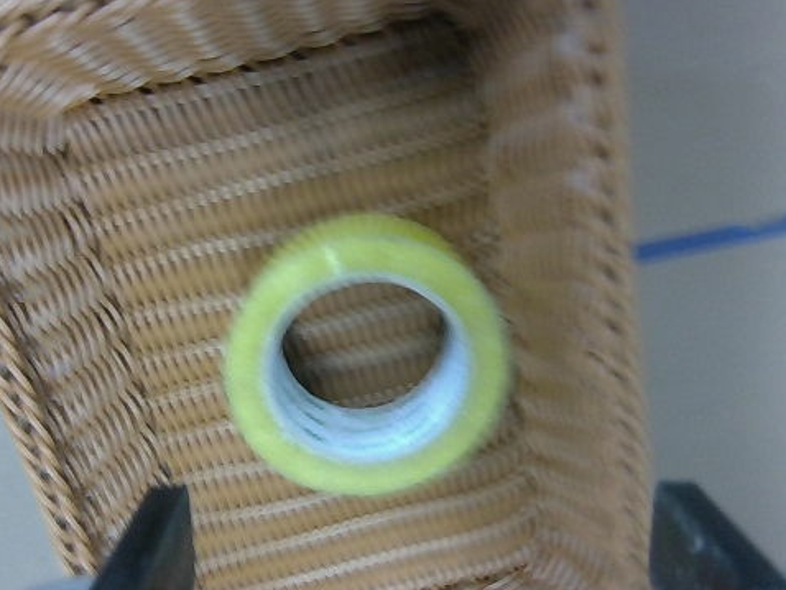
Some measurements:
How wide is the tape at pixel (336, 449) from the gripper's point of view? No need to be exact. -> 11 cm.
I want to know how far the tape at pixel (336, 449) is from the camera. No need to be exact. -> 32 cm.
